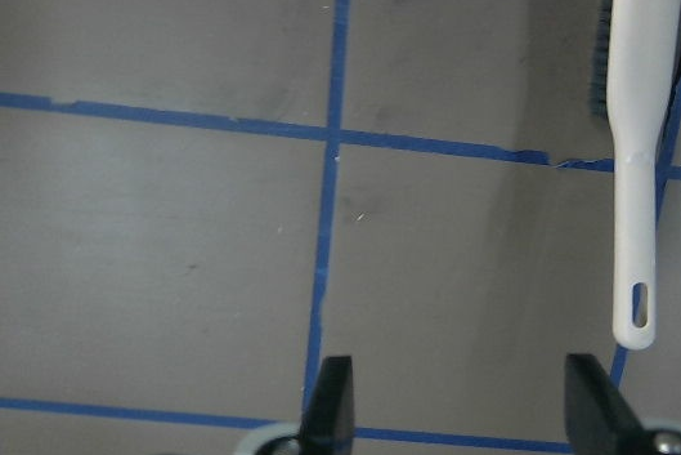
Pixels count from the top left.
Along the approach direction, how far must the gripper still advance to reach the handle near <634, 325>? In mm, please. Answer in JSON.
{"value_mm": 207}
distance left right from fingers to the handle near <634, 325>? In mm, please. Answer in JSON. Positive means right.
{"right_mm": 123}
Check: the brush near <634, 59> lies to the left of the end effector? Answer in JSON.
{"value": false}
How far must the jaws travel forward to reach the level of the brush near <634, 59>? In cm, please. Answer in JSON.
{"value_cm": 21.0}
